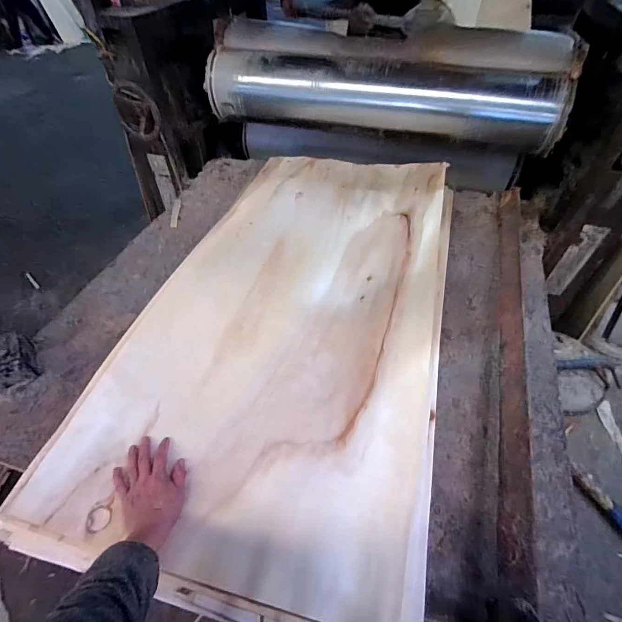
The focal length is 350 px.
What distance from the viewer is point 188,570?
0.456 metres

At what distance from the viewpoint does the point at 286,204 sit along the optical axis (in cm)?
107.7

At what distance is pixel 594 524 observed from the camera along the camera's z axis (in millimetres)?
1125

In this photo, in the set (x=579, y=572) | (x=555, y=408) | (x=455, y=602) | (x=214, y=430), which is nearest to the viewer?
(x=455, y=602)

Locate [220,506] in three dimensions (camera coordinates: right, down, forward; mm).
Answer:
(-142, 308, 521)

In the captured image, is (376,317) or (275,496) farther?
(376,317)

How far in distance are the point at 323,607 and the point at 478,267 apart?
85.7 cm

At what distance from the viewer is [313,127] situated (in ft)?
4.308

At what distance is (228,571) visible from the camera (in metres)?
0.461

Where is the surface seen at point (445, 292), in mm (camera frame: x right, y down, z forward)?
(348, -42, 905)

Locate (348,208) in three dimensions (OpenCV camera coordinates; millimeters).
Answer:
(113, -296, 1065)

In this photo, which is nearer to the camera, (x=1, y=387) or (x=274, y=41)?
(x=1, y=387)

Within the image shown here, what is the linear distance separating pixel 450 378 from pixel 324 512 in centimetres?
39.7

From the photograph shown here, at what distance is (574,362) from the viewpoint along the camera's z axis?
1.105m

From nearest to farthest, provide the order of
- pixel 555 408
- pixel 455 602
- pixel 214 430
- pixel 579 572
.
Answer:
pixel 455 602 → pixel 214 430 → pixel 555 408 → pixel 579 572

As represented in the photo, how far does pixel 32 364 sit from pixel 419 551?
0.831 metres

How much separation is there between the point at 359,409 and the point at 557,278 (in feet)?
3.014

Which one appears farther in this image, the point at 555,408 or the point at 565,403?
the point at 565,403

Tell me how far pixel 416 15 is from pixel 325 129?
1.419 feet

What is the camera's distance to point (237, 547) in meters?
0.482

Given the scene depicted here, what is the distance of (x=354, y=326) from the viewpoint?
0.766 meters

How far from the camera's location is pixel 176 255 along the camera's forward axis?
1031 millimetres

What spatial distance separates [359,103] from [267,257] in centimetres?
65.5
